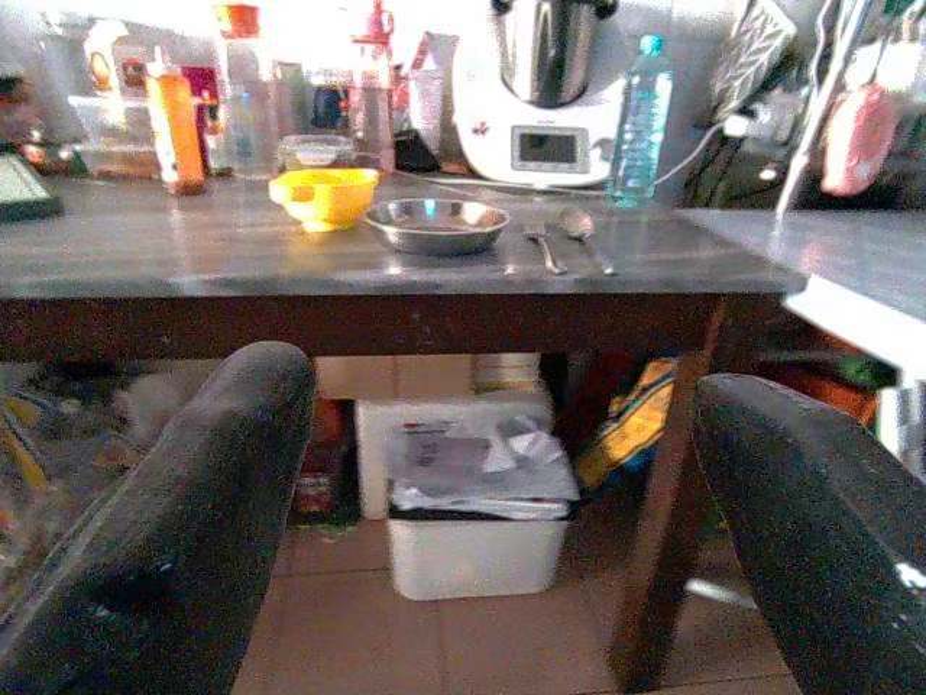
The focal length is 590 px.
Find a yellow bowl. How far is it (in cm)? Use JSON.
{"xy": [326, 199], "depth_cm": 62.3}
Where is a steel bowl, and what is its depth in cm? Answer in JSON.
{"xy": [442, 220], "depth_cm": 68.0}
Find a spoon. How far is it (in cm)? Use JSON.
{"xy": [576, 220], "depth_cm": 70.6}
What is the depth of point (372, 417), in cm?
110.5
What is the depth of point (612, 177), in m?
0.863
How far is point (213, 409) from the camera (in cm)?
7.6
